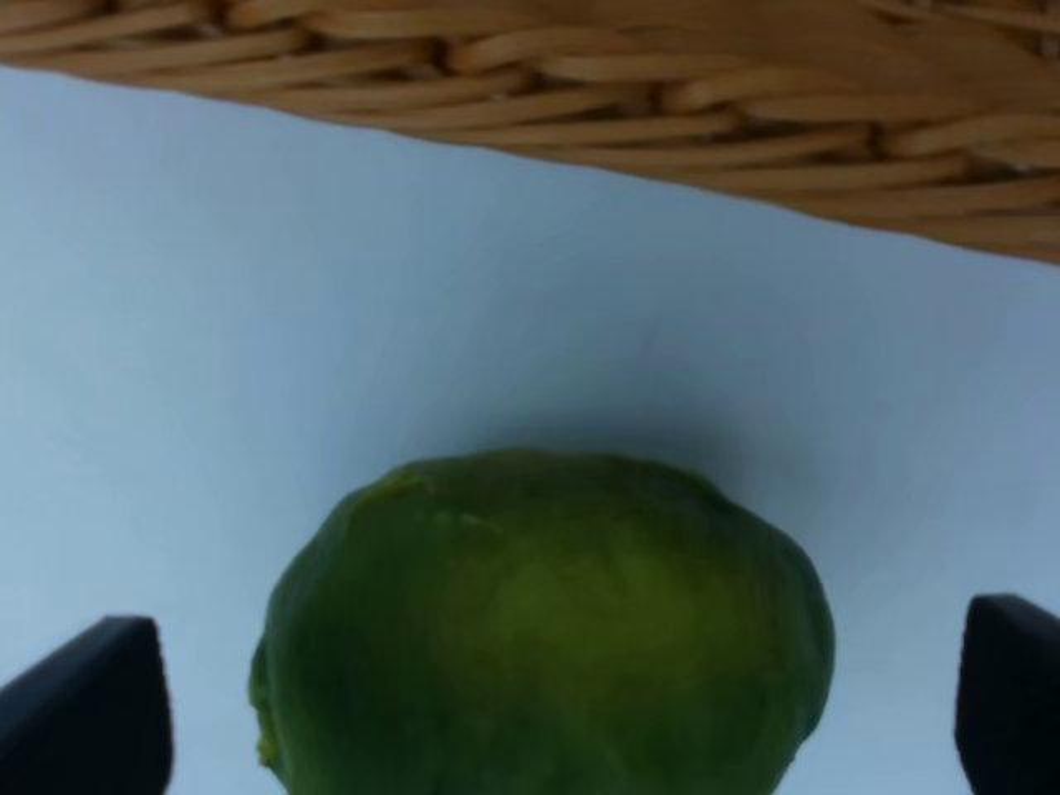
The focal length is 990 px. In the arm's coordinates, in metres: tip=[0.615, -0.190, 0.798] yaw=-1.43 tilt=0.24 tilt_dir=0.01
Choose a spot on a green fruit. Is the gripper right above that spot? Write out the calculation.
Green fruit: pixel (540, 628)
Spot straight below the gripper: (559, 619)
Offset right in the image ~ -0.002 m
Offset up in the image ~ -0.002 m
Image right, in the arm's axes = (cos(yaw), sin(yaw)) = (cos(-1.43), sin(-1.43)) = (0.140, -0.990)
Image up, in the arm's axes = (-sin(yaw), cos(yaw)) = (0.990, 0.140)
Move = offset right * image right + offset up * image up = -0.002 * (0.140, -0.990) + (-0.002) * (0.990, 0.140) = (-0.002, 0.002) m
Target = tip + move = (0.615, -0.190) + (-0.002, 0.002) = (0.613, -0.188) m
Distance to move = sqrt((-0.002)**2 + 0.002**2) = 0.003 m
Lined up (within 0.02 m)? 0.003 < 0.02, so yes
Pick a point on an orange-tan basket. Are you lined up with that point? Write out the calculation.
Orange-tan basket: pixel (547, 83)
Spot straight below the gripper: (559, 619)
Offset right in the image ~ -0.001 m
Offset up in the image ~ 0.069 m
Image right, in the arm's axes = (cos(yaw), sin(yaw)) = (cos(-1.43), sin(-1.43)) = (0.140, -0.990)
Image up, in the arm's axes = (-sin(yaw), cos(yaw)) = (0.990, 0.140)
Move = offset right * image right + offset up * image up = -0.001 * (0.140, -0.990) + 0.069 * (0.990, 0.140) = (0.068, 0.011) m
Target = tip + move = (0.615, -0.190) + (0.068, 0.011) = (0.683, -0.179) m
Distance to move = sqrt(0.068**2 + 0.011**2) = 0.069 m
Lined up (within 0.02 m)? 0.069 >= 0.02, so no
